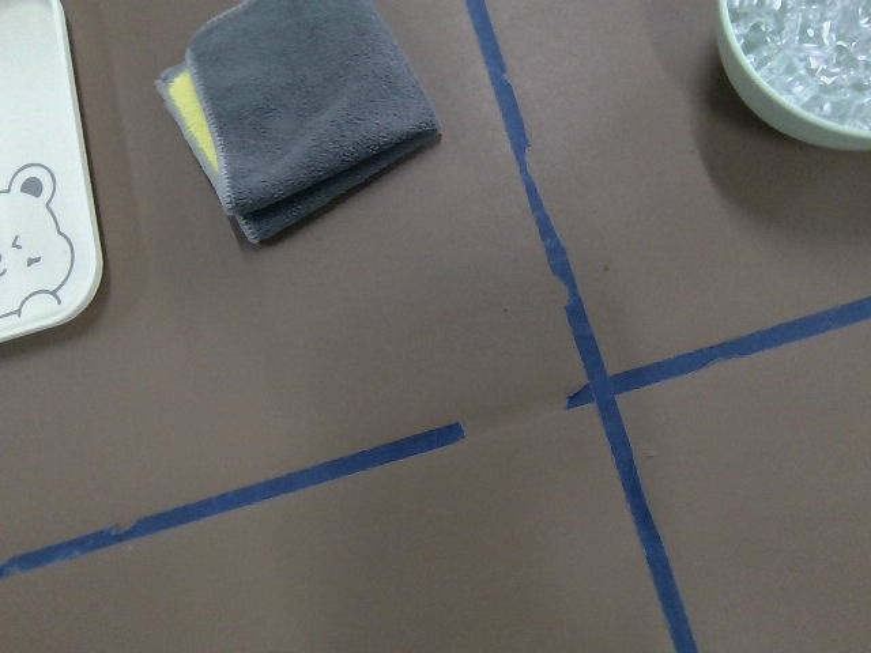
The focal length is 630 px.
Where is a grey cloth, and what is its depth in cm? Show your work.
Position in the image: (313, 98)
Edge pixels: (216, 142), (393, 41)
Size in pixels = √((393 − 216)² + (142 − 41)²) = 204 px
Real size ≈ 11.2 cm
Distance from the camera = focal length × real size ÷ size in pixels = 630 × 11.2 ÷ 204 = 34.6 cm
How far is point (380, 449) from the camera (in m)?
0.327
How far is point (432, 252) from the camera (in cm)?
33.6
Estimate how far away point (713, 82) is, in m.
0.325
